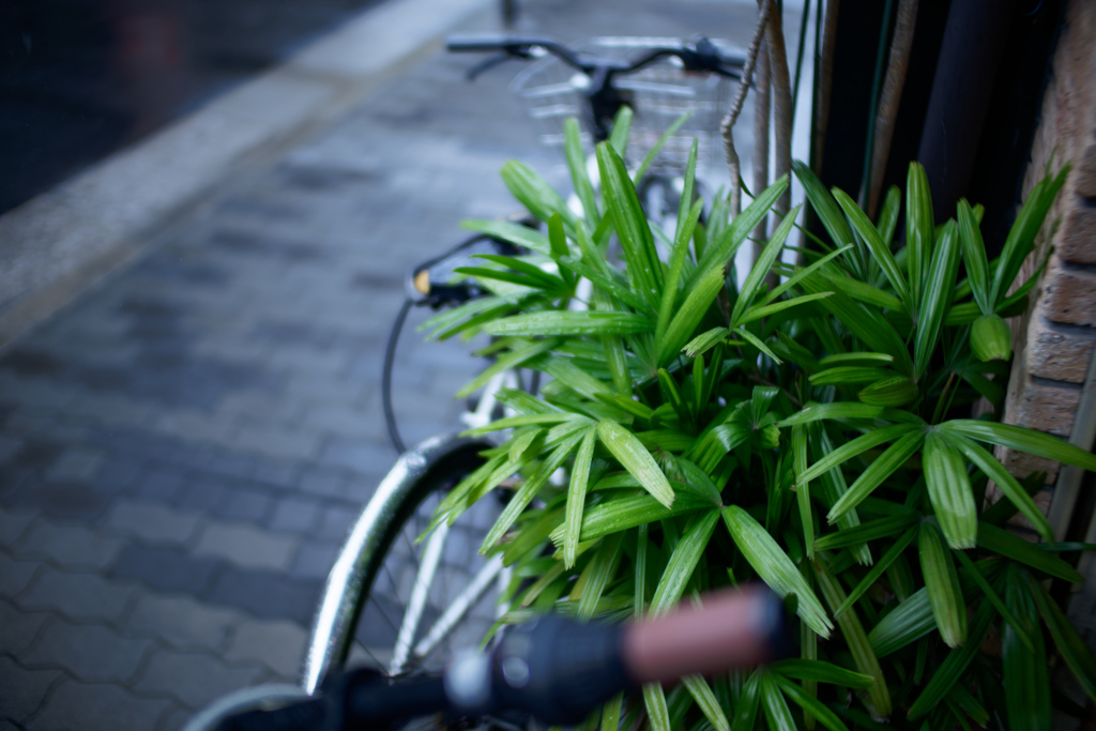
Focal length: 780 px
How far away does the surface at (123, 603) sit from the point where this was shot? approximately 133 centimeters
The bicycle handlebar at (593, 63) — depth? approximately 132 centimeters
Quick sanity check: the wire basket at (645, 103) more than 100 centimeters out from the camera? yes
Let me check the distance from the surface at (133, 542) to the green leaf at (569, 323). approximately 107 centimeters
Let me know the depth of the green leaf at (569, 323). approximately 80 centimeters
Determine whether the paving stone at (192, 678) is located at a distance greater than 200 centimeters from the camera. no
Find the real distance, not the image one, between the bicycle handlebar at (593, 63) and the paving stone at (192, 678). approximately 119 centimeters
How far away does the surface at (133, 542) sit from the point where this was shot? approximately 143 centimeters
